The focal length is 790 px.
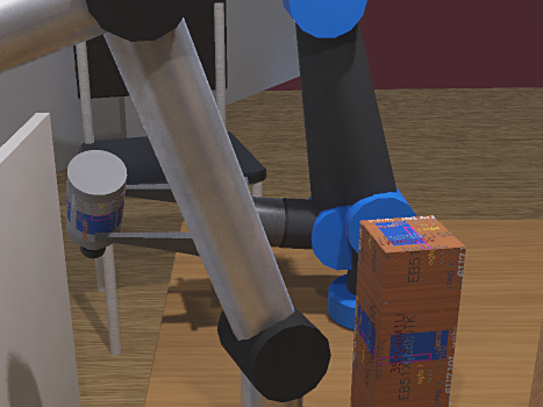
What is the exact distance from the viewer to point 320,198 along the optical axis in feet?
2.923

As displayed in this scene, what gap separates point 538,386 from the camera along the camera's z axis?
552mm

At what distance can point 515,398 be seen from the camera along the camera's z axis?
2.563ft

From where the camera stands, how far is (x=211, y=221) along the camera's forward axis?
0.526 meters

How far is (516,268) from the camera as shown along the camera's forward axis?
1068 mm

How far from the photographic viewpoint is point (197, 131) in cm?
49.8

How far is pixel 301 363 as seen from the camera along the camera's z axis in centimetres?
58.1

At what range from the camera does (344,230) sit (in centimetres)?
88.9

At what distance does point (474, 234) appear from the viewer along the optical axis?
1178mm
